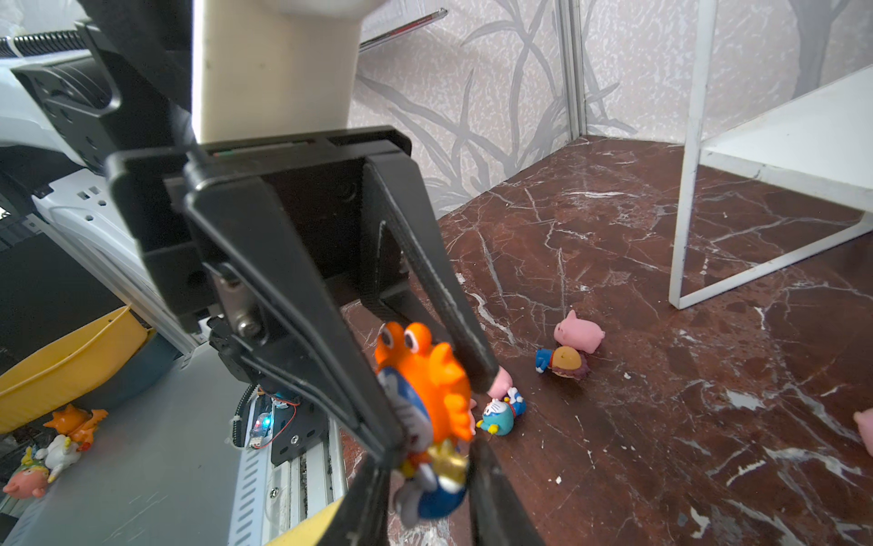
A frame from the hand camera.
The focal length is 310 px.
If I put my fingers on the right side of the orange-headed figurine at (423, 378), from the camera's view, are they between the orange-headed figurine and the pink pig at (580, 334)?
Yes
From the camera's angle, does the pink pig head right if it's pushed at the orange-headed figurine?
No
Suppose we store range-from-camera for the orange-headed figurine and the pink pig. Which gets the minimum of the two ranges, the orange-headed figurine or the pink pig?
The orange-headed figurine
